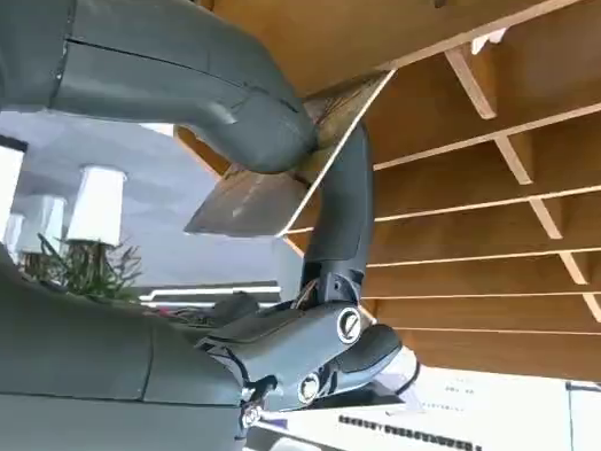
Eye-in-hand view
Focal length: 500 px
Need depth of point column 492, row 308 from the camera.
=> Maybe 0.22 m.
Can you tell me whether point column 85, row 133 or point column 466, row 285 is closer to the camera?
=> It looks like point column 466, row 285 is nearer.
Estimate how far from the lens point column 98, row 239 is.
=> 2.71 m.
Depth of point column 502, row 305 from the viewer?
=> That's 0.22 m.
Estimate the distance between the camera and point column 5, row 181.
=> Its depth is about 2.51 m.
